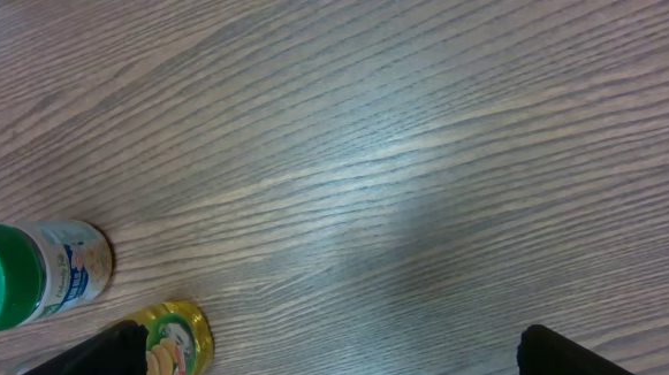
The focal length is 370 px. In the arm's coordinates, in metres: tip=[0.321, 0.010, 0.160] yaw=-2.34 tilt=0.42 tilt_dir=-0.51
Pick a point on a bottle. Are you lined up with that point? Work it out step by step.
Bottle: pixel (43, 259)
Going straight down, the gripper lands at: (369, 250)
Offset right in the picture ≈ -0.199 m
Offset up in the picture ≈ -0.004 m
Picture right, in the arm's axes = (cos(yaw), sin(yaw)) = (cos(-2.34), sin(-2.34)) = (-0.696, -0.718)
Picture up, in the arm's axes = (-sin(yaw), cos(yaw)) = (0.718, -0.696)
Move = offset right × picture right + offset up × picture up = -0.199 × (-0.696, -0.718) + (-0.004) × (0.718, -0.696) = (0.136, 0.146) m
New position = tip + move = (0.321, 0.010) + (0.136, 0.146) = (0.457, 0.156) m
Distance to move = √(0.136² + 0.146²) = 0.200 m
Lined up (within 0.02 m)? 0.200 ≥ 0.02, so no
